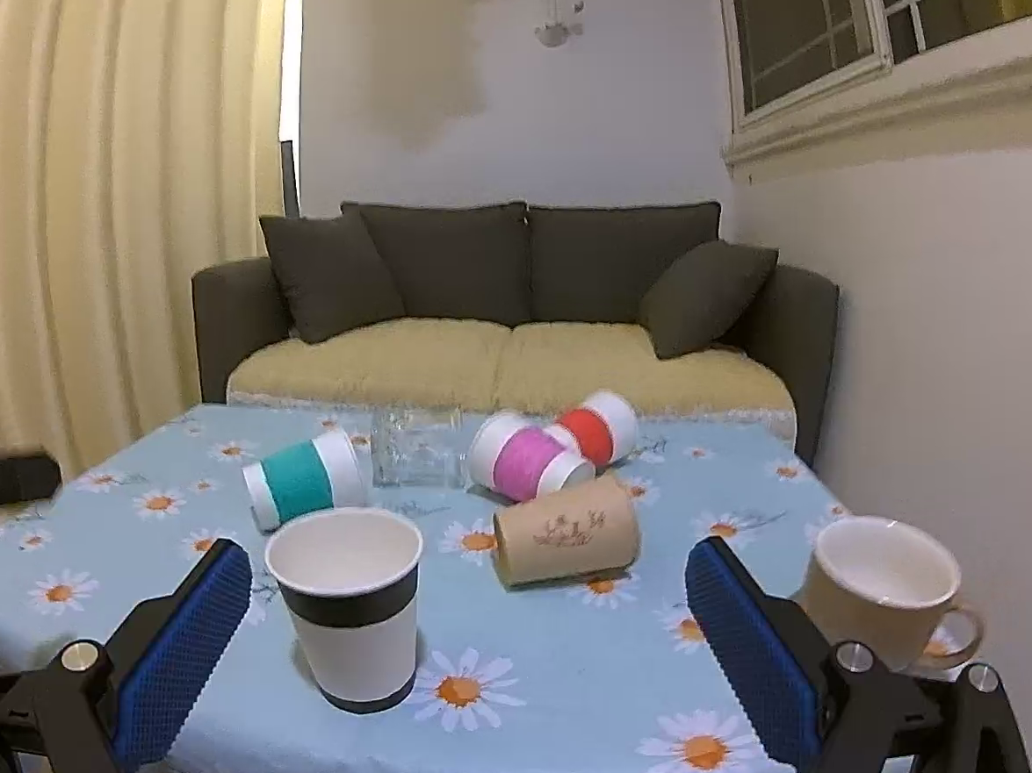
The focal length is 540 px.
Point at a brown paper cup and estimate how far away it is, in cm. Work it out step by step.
Position in the image: (568, 530)
Edges: (495, 546), (638, 520)
Span in the image = sqrt((638 - 495)^2 + (546 - 520)^2) = 145 px
True span ≈ 9.6 cm
Depth = focal length * true span / span in the image = 540 * 9.6 / 145 = 35.8 cm
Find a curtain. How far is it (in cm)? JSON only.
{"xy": [32, 166], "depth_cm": 70.2}
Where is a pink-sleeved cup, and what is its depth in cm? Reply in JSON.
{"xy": [529, 464], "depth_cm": 43.6}
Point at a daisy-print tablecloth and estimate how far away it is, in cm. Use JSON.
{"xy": [559, 745], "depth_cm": 22.1}
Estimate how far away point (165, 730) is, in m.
0.07
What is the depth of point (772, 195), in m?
1.14
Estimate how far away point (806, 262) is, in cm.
98.7
